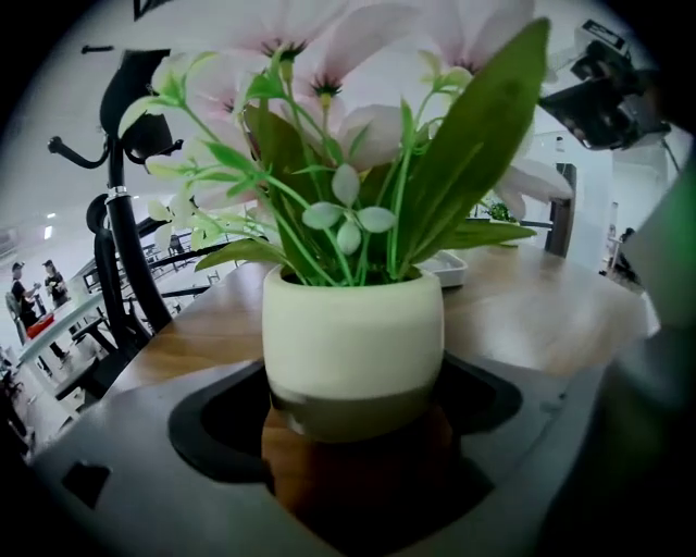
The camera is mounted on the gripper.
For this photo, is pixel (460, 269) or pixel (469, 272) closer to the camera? Pixel (460, 269).
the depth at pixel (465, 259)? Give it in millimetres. 308 mm.
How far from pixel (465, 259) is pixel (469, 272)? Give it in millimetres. 78 mm.
